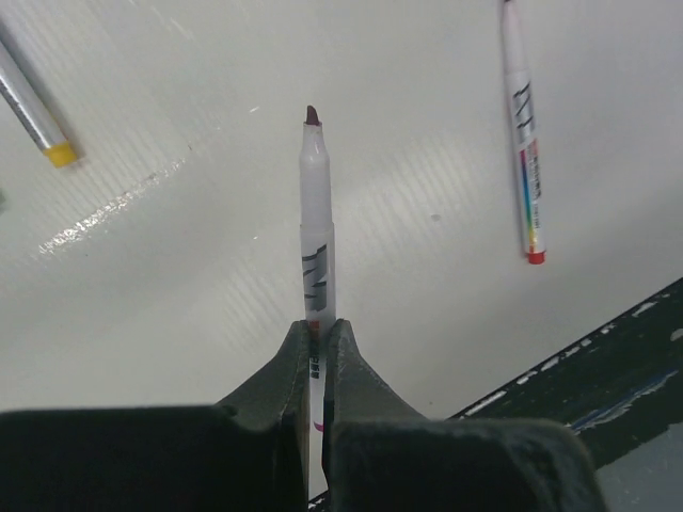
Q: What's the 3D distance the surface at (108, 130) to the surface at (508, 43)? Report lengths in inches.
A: 7.0 inches
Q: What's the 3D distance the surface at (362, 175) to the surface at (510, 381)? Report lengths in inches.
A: 6.6 inches
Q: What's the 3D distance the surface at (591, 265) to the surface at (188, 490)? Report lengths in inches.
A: 10.4 inches
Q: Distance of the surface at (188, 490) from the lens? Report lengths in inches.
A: 1.2 inches
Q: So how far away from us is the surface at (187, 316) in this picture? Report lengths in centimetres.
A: 20.5 centimetres
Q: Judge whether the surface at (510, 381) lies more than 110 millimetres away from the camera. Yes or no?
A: Yes
